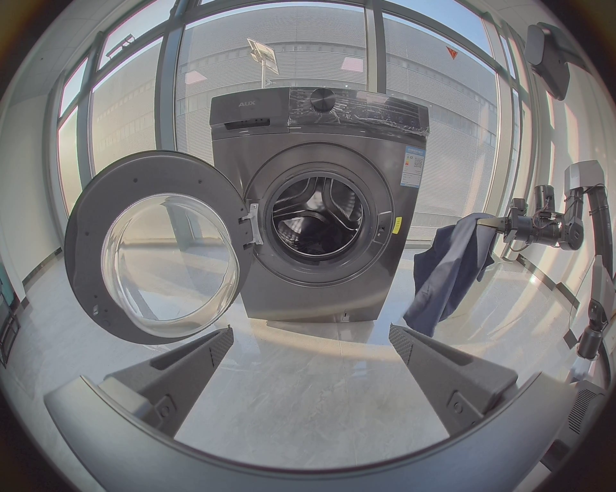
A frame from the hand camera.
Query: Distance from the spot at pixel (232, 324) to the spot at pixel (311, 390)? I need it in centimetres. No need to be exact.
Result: Roughly 44 centimetres.
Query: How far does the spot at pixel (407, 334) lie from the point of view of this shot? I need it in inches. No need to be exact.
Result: That's 3 inches.
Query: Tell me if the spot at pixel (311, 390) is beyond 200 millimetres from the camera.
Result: Yes.
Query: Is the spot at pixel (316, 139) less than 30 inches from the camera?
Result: Yes.
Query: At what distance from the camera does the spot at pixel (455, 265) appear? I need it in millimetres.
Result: The depth is 319 millimetres.
